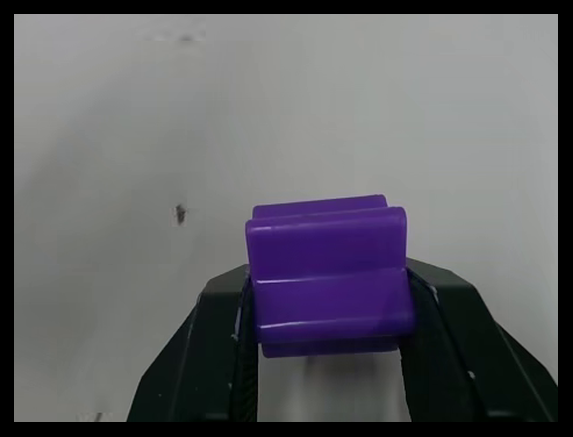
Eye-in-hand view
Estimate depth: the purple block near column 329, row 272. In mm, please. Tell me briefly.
Looks like 84 millimetres.
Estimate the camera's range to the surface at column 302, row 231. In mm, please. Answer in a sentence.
It's about 82 millimetres away.
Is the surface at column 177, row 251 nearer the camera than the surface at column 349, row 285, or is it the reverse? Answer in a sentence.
That would be the surface at column 349, row 285.
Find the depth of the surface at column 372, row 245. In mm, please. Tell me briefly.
Roughly 83 millimetres from the viewpoint.
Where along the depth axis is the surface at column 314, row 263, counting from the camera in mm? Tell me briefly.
Close to 84 millimetres.
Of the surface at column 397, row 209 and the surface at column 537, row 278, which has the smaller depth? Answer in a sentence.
The surface at column 397, row 209 is the nearer one.
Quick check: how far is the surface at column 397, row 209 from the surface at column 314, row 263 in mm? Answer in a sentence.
The distance is about 18 millimetres.
